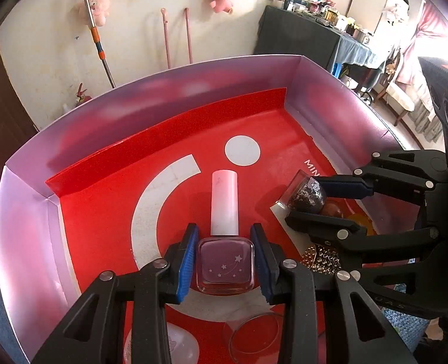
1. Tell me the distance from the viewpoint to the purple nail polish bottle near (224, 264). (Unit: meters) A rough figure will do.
0.09
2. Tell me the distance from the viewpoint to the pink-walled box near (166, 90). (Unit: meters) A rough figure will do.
0.12
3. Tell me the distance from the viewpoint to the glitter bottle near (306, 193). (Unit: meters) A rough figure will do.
0.12
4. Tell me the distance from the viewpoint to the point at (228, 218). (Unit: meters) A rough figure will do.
0.11
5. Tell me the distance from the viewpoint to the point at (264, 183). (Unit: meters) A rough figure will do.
0.15
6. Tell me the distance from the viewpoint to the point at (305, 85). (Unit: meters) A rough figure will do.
0.17
